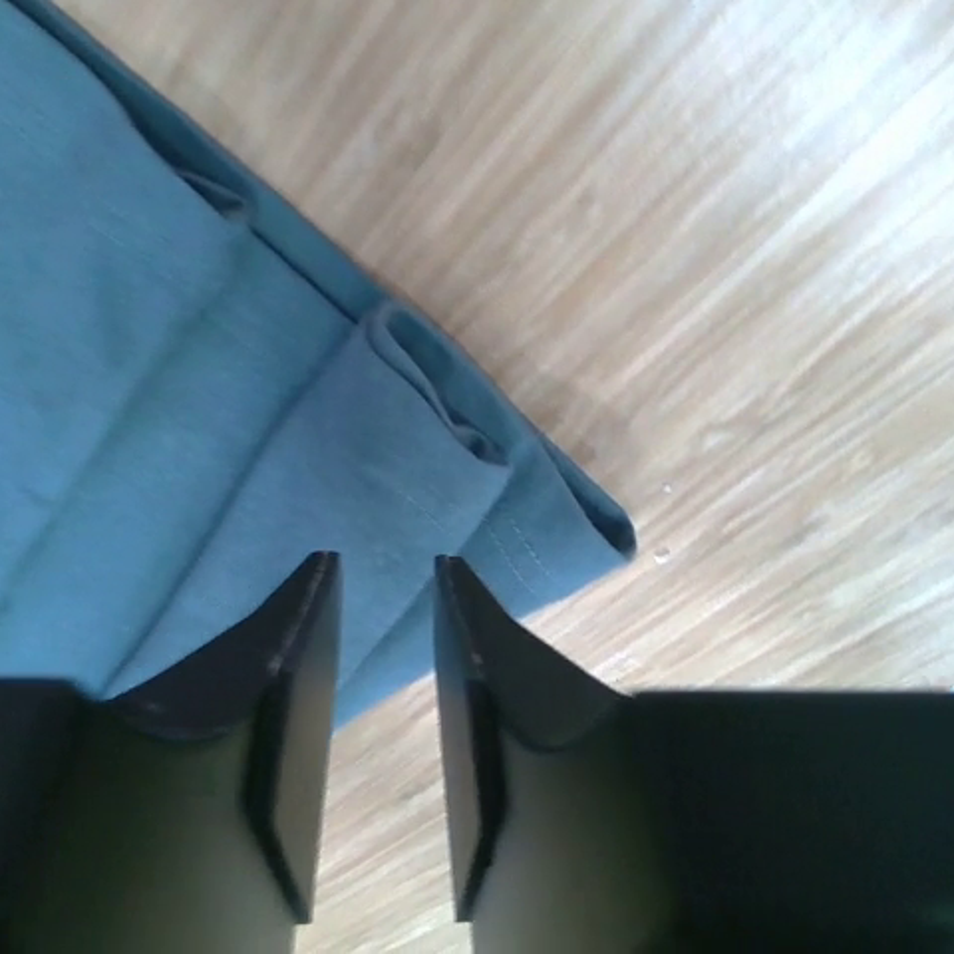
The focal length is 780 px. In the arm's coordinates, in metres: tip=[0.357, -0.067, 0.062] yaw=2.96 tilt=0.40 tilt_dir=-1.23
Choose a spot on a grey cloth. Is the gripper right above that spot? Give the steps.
Grey cloth: pixel (64, 416)
Spot straight below the gripper: (421, 468)
Error right in the image ≈ -0.095 m
Error up in the image ≈ 0.002 m
Image right, in the arm's axes = (cos(yaw), sin(yaw)) = (cos(2.96), sin(2.96)) = (-0.984, 0.181)
Image up, in the arm's axes = (-sin(yaw), cos(yaw)) = (-0.181, -0.984)
Move = error right × image right + error up × image up = -0.095 × (-0.984, 0.181) + 0.002 × (-0.181, -0.984) = (0.093, -0.019) m
Target = tip + move = (0.357, -0.067) + (0.093, -0.019) = (0.450, -0.086) m
Length of the move = √(0.093² + (-0.019)²) = 0.095 m
Lined up (within 0.02 m)? 0.095 ≥ 0.02, so no
